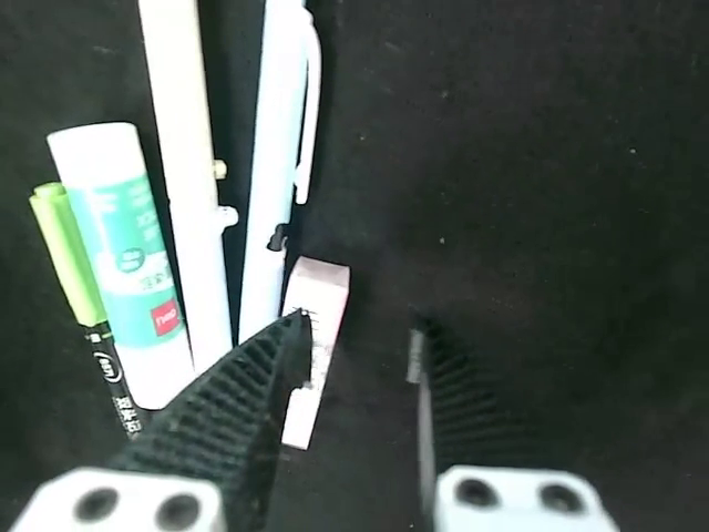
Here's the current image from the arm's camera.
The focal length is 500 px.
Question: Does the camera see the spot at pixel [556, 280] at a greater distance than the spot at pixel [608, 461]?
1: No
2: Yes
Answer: 1

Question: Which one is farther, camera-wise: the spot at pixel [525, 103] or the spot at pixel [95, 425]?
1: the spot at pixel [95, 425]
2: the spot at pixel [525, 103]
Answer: 1

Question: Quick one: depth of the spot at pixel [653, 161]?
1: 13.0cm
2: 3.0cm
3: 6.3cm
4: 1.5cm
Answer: 1

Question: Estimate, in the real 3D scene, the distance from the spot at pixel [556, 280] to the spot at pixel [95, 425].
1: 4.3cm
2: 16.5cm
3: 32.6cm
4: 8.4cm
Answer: 2

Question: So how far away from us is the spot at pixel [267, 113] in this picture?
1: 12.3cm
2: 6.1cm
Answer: 1

